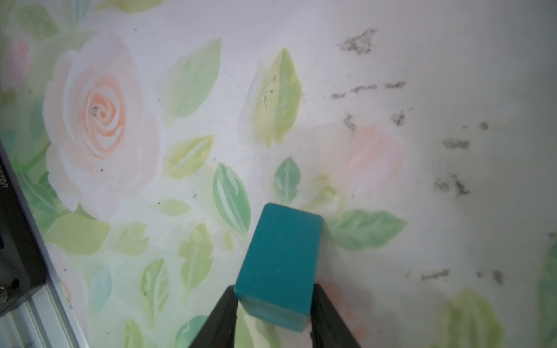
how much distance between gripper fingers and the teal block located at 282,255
2 centimeters
